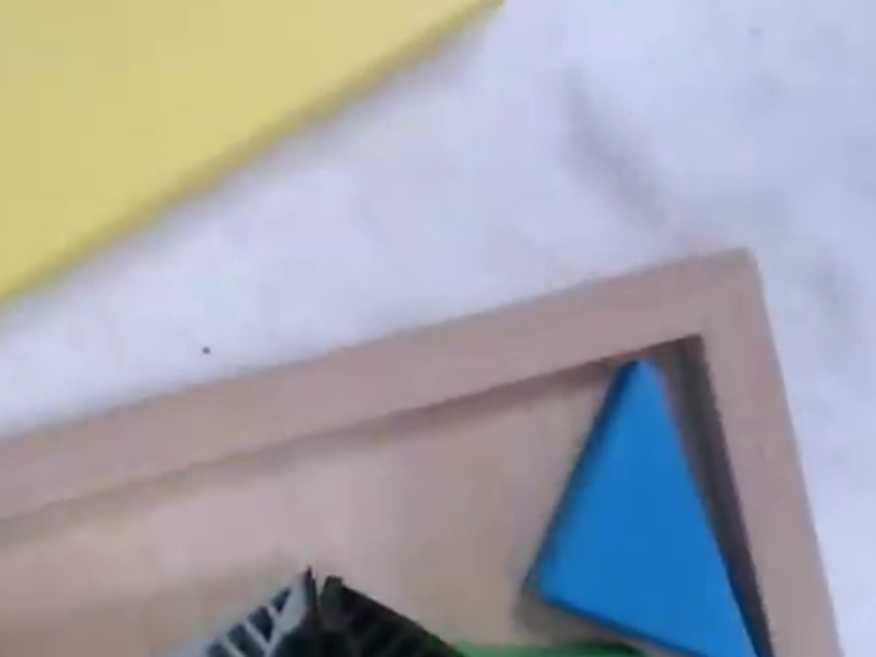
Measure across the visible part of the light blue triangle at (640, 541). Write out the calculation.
Physical size ≈ 2.5 cm
Edge pixels: (530, 582), (707, 518)
Size in the image = √((707 - 530)² + (582 - 518)²) = 188 px
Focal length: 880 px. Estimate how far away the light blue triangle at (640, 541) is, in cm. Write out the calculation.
Depth = focal length · physical size / size in the image = 880 · 2.5 / 188 = 11.7 cm
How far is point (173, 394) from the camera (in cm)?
11.4
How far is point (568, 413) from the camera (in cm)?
12.1
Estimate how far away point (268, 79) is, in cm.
10.8
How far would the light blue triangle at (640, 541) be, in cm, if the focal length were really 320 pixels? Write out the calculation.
Depth = focal length · physical size / size in the image = 320 · 2.5 / 188 = 4.3 cm
